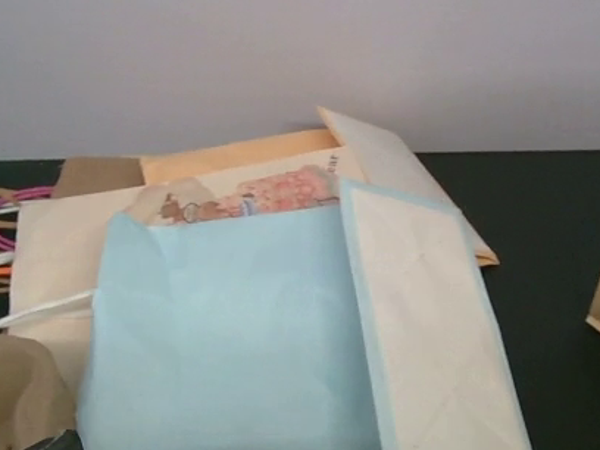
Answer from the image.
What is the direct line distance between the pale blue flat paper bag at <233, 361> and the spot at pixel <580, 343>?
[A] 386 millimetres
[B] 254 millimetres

[B] 254 millimetres

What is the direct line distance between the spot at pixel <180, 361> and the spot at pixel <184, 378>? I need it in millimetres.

13 millimetres

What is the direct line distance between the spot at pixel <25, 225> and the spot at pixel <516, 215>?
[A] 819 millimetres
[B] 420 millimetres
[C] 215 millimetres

[B] 420 millimetres

